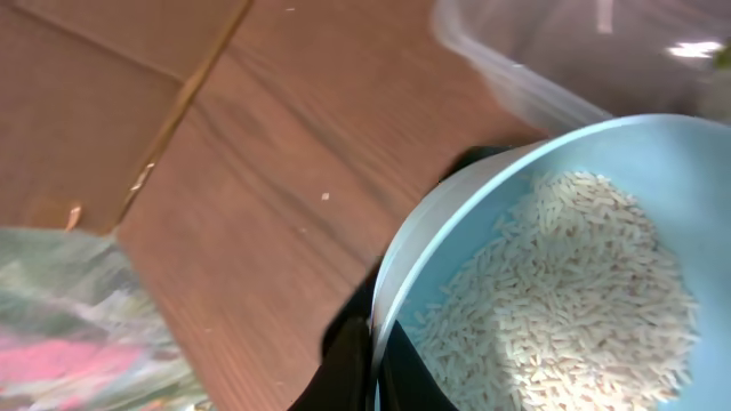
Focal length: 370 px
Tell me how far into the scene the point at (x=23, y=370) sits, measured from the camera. 0.536 metres
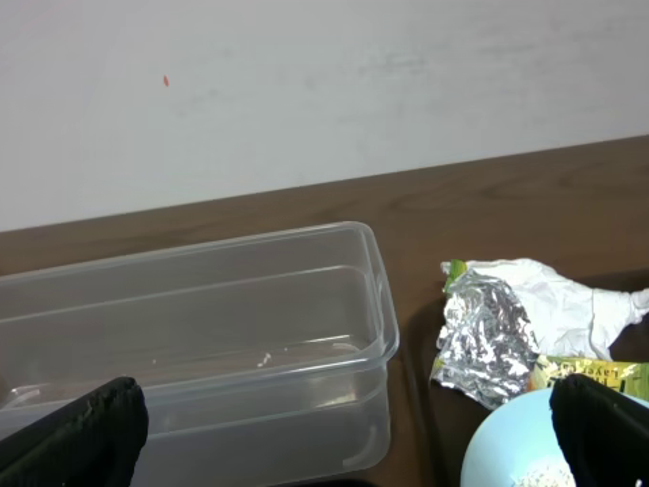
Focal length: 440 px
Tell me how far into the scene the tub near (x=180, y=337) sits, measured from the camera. 0.351 metres
